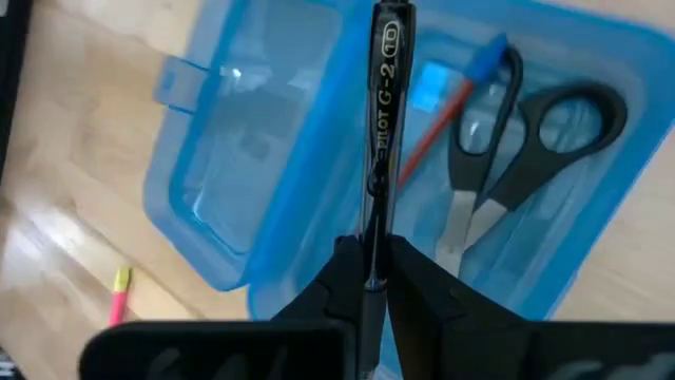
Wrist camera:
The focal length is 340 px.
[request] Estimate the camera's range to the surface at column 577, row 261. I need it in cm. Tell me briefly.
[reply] Roughly 16.1 cm from the viewpoint.
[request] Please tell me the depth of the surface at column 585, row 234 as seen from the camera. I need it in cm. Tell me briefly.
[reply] Depth: 16.0 cm.
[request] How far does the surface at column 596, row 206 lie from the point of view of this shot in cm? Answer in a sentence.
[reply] The surface at column 596, row 206 sits about 15.7 cm away.
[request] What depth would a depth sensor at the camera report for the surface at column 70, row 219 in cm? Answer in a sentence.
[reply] The depth is 36.0 cm.
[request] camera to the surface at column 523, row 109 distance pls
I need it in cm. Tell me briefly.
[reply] Estimated at 16.2 cm.
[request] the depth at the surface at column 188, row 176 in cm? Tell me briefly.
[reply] Maybe 27.7 cm.
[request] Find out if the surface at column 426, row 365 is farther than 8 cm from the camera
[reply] Nope.
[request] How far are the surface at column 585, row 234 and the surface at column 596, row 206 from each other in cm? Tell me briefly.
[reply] Close to 1.4 cm.
